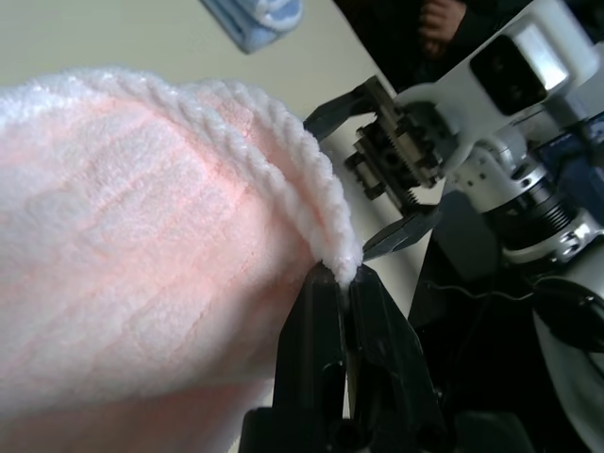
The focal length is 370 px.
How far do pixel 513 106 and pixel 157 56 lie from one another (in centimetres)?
23.7

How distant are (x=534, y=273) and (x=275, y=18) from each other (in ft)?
1.069

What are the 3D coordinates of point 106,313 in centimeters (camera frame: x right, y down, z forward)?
(-6.4, 2.7, 12.0)

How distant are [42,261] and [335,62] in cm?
47.1

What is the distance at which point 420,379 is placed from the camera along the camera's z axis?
7.3 centimetres

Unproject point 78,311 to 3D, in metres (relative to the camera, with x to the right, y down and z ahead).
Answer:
(-0.071, 0.026, 0.118)

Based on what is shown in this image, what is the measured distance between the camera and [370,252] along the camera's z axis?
0.203 meters

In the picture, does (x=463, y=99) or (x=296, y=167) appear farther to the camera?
(x=463, y=99)

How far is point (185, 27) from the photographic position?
30.3 centimetres

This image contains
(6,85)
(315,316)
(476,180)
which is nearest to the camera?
(315,316)

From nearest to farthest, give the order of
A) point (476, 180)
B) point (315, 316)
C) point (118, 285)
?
point (315, 316) < point (118, 285) < point (476, 180)

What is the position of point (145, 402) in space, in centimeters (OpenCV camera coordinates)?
(-5.1, 5.5, 11.9)

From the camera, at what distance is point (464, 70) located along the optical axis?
0.696 ft

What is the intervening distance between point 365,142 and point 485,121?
0.075m

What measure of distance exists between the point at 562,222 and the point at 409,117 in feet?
0.513

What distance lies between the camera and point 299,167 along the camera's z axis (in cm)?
13.4

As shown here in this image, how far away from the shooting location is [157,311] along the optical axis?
12.5cm

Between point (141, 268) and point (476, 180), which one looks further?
point (476, 180)

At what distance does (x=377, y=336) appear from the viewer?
8.3cm

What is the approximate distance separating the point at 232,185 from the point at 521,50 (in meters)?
0.155

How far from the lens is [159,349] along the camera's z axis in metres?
0.122

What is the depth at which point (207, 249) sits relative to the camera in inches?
5.28

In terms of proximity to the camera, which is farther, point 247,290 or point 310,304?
point 247,290
